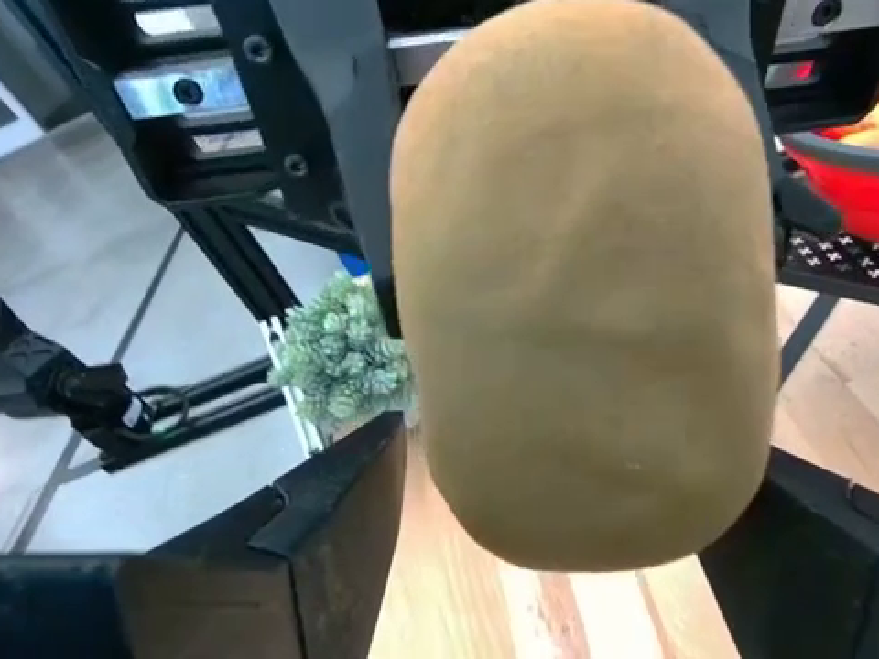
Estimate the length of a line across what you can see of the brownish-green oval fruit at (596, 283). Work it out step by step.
True size ≈ 4.3 cm
Edges: (397, 294), (774, 274)
Size in the image = √((774 − 397)² + (294 − 274)²) = 378 px
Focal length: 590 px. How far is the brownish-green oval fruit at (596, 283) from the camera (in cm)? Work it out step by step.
Distance = focal length × true size ÷ size in the image = 590 × 4.3 ÷ 378 = 6.7 cm
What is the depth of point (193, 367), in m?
2.383
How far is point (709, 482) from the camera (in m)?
0.071
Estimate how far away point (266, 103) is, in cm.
11.7
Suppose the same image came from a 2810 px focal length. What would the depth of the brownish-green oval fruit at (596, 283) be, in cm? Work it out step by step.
Distance = focal length × true size ÷ size in the image = 2810 × 4.3 ÷ 378 = 32.0 cm
